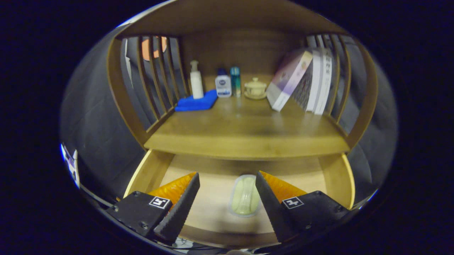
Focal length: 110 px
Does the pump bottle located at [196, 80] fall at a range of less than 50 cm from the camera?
yep
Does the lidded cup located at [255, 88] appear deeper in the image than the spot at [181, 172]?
yep
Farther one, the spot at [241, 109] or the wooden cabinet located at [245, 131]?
the spot at [241, 109]
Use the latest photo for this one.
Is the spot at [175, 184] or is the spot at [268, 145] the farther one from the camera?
the spot at [268, 145]
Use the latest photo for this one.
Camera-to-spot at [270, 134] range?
24.4 cm
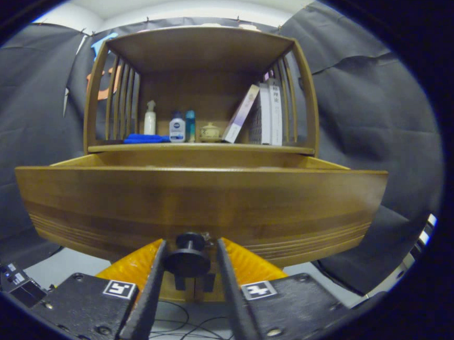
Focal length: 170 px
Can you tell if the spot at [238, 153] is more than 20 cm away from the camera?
yep
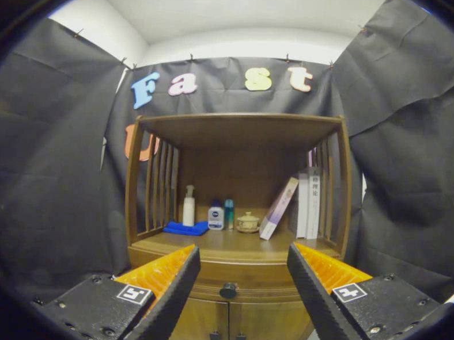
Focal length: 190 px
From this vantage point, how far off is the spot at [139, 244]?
46.3 cm
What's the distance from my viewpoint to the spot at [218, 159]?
96.7 cm
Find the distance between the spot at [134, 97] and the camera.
134.6 cm
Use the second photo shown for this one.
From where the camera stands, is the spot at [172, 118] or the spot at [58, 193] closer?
the spot at [58, 193]
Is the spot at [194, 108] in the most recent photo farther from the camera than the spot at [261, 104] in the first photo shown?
yep
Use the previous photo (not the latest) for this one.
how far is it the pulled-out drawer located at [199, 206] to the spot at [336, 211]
18.3 cm
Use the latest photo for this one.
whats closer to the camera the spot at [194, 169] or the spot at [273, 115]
the spot at [273, 115]
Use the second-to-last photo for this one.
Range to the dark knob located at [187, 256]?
10.5 cm
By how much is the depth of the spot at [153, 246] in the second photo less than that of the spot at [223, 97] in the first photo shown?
33.0 cm
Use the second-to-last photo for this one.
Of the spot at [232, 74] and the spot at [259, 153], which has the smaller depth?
the spot at [259, 153]
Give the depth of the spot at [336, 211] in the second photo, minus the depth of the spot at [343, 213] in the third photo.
-21.4 cm
